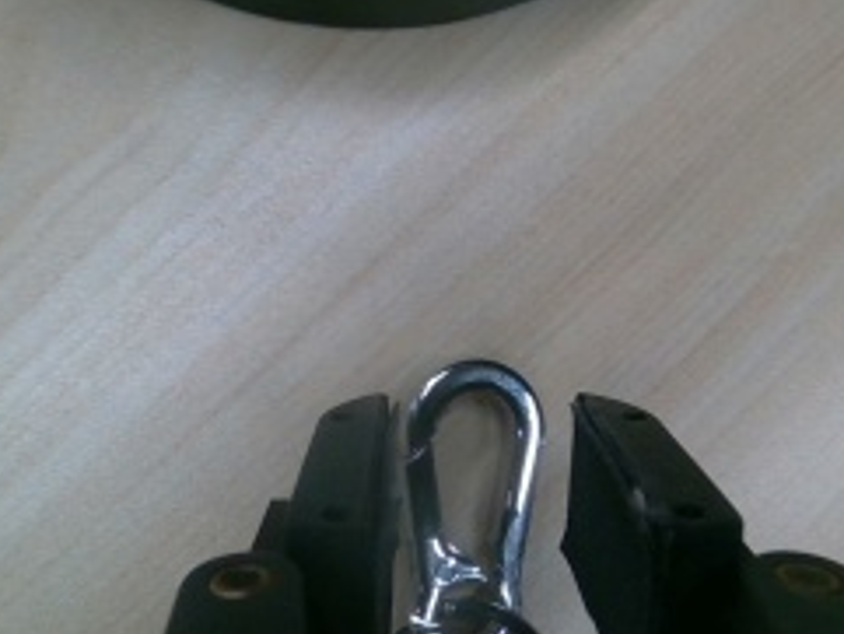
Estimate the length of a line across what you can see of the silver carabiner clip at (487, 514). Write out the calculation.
Real size: about 1.6 cm
Opposite edges: (411, 514), (530, 514)
Size in the image = 530 - 411 = 119 px
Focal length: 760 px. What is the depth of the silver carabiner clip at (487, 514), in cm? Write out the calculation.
Depth = focal length * real size / size in the image = 760 * 1.6 / 119 = 10.2 cm
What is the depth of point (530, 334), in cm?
12.5
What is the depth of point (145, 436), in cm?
11.8
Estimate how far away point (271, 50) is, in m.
0.12
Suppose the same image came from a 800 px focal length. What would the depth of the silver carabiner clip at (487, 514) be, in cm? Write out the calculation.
Depth = focal length * real size / size in the image = 800 * 1.6 / 119 = 10.8 cm
